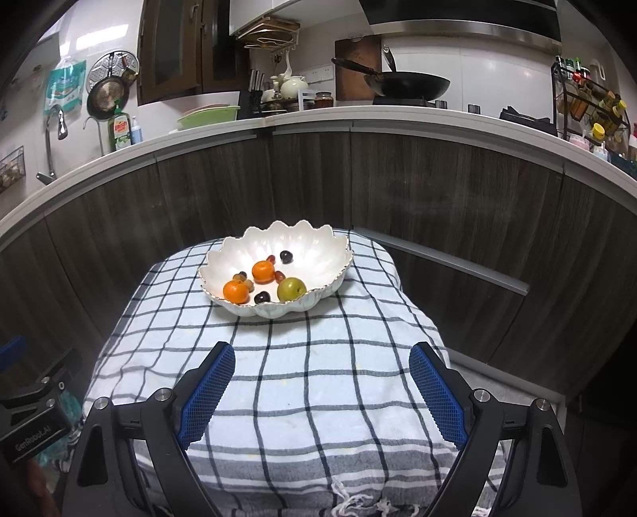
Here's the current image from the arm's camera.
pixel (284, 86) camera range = 1046 millimeters
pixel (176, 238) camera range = 713 millimeters
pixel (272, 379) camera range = 294 millimeters
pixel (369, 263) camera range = 513 millimeters
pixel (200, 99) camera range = 971 millimeters
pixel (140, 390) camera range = 258 millimeters
